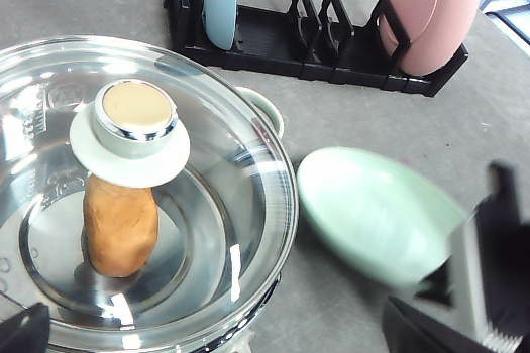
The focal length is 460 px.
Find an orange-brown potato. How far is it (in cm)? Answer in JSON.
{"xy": [120, 226], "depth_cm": 31.9}
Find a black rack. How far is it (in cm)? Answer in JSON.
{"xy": [311, 50], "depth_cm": 61.7}
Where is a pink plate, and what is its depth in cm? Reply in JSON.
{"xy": [432, 11], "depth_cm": 56.4}
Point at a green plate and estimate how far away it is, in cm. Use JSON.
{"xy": [372, 213], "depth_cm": 51.7}
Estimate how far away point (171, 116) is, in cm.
26.4
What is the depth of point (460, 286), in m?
0.308
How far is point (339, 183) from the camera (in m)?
0.524
